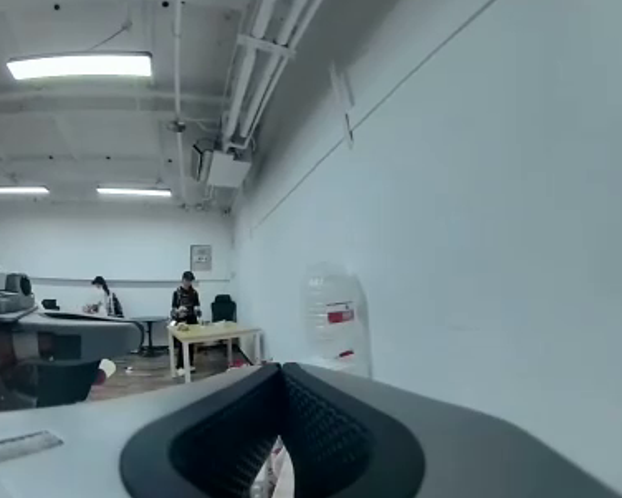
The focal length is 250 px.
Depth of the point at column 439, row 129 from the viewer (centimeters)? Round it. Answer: Close to 87 centimeters.
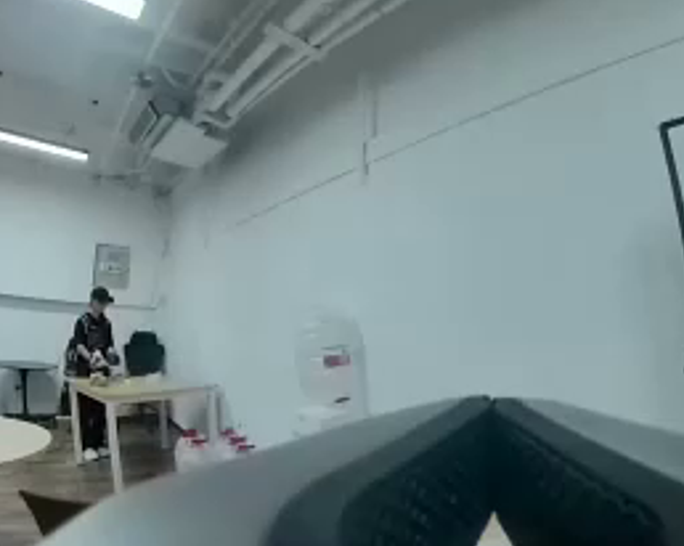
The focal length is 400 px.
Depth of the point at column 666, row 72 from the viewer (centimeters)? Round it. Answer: Close to 90 centimeters.
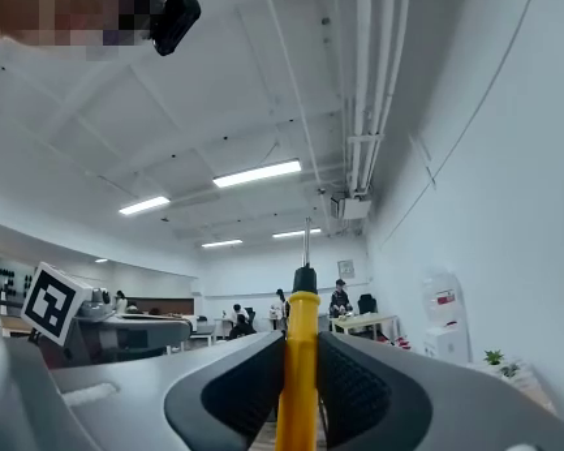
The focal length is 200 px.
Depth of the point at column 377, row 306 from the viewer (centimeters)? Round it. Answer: Close to 459 centimeters.
